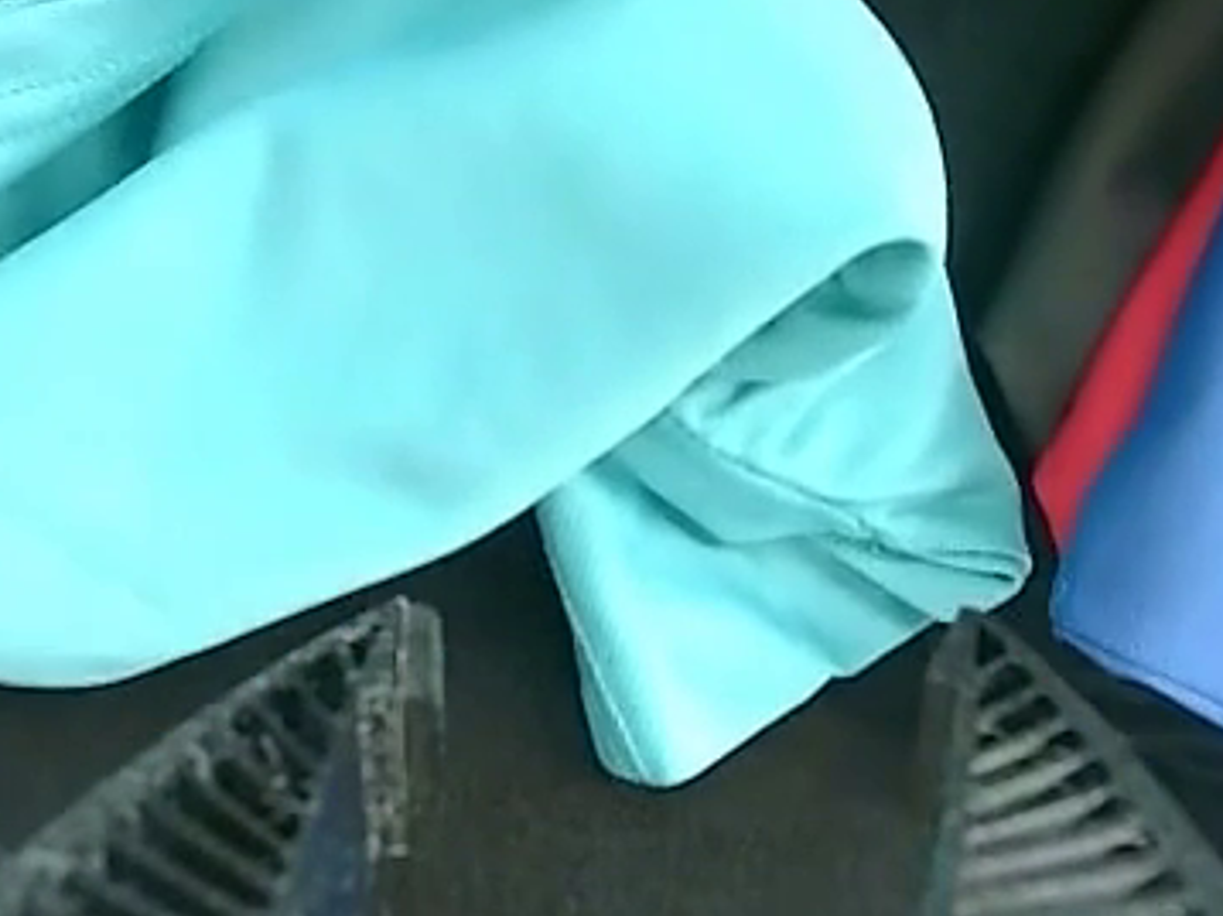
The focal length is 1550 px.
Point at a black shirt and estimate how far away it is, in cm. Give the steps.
Location: (1118, 162)
Endpoints: (1104, 79), (1214, 142)
Size in the image = √((1214 − 1104)² + (142 − 79)²) = 127 px
Real size ≈ 2.3 cm
Depth = focal length × real size / size in the image = 1550 × 2.3 / 127 = 28.1 cm
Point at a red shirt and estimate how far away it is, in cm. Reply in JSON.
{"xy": [1152, 329], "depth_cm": 26.6}
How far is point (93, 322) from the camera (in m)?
0.245
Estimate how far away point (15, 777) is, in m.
0.282
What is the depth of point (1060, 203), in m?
0.286
